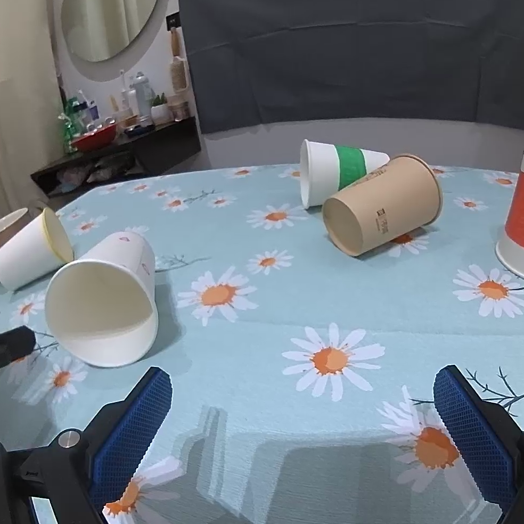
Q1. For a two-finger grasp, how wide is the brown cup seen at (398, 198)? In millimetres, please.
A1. 54 millimetres

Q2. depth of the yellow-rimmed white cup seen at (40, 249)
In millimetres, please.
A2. 271 millimetres

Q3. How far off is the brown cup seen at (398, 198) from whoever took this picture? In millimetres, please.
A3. 242 millimetres

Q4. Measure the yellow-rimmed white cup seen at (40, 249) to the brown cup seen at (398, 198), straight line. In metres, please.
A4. 0.358 metres

